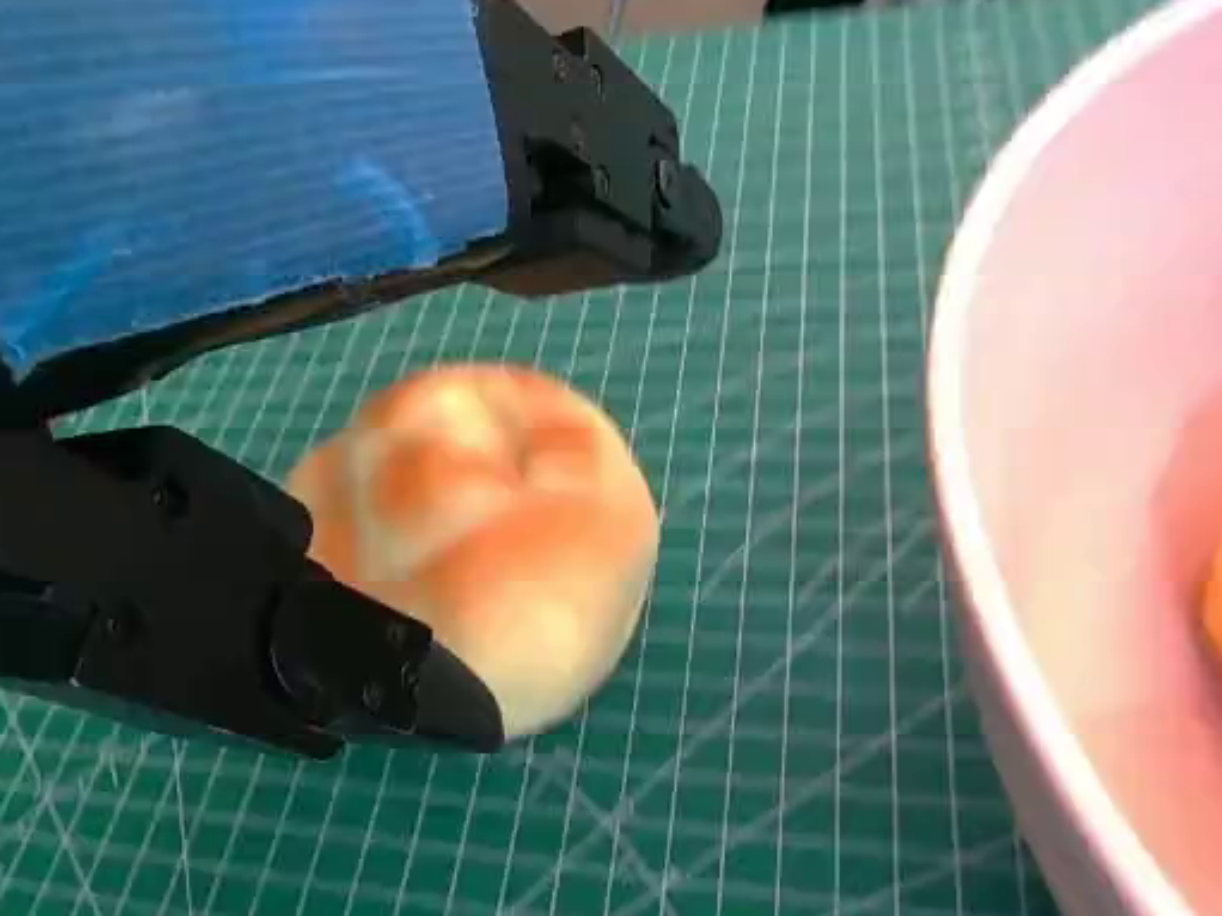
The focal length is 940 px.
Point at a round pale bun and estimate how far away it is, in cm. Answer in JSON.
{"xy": [472, 539], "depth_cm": 16.4}
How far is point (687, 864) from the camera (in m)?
0.17
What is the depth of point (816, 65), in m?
0.29
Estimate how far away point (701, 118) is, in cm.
29.2
